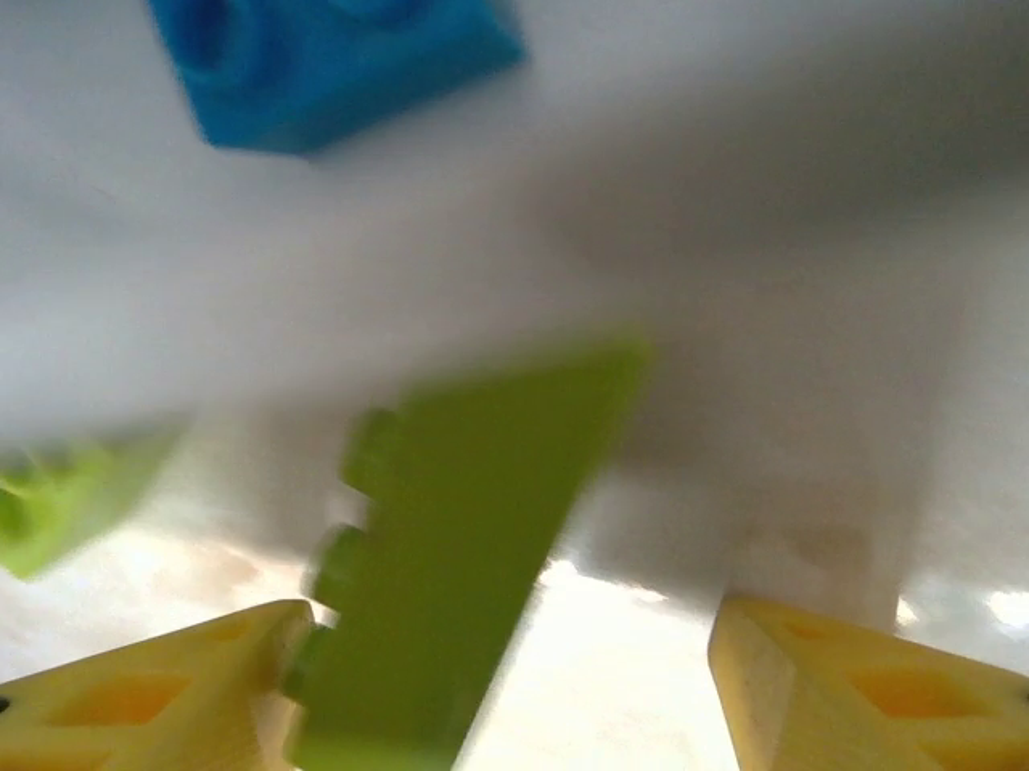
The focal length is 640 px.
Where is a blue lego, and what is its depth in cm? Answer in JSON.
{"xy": [330, 65], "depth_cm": 6.1}
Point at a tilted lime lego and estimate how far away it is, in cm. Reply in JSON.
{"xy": [467, 546], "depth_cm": 7.4}
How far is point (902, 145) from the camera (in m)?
0.07
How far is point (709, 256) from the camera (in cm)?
7.7
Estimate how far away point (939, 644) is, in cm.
8.5
